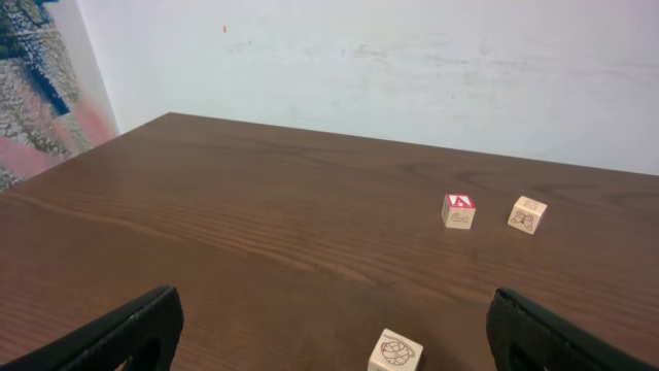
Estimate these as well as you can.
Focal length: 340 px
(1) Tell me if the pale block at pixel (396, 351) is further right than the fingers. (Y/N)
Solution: Y
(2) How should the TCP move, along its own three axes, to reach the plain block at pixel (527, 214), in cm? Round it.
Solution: The gripper should go 23 centimetres to the right, 13 centimetres down and 26 centimetres forward.
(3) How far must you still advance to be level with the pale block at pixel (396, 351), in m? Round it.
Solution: 0.09 metres from the fingertips.
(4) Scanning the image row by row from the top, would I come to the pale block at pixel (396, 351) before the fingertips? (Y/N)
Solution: N.
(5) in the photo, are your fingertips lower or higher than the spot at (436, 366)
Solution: The fingertips are higher in the photo.
